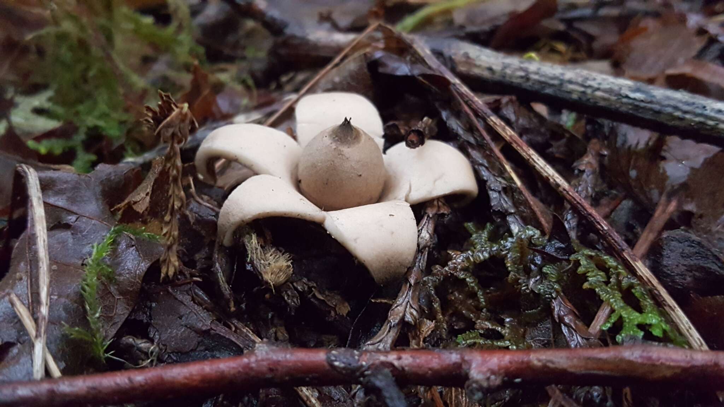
Setting the earthstar mushroom against the dried fern-like plant seen at (176, 138), the bigger one is the earthstar mushroom.
Looking through the camera, the earthstar mushroom is about 0.115 m away.
Based on the photo, the length of the dry grass stalk seen at (42, 264) is estimated at 0.036 m.
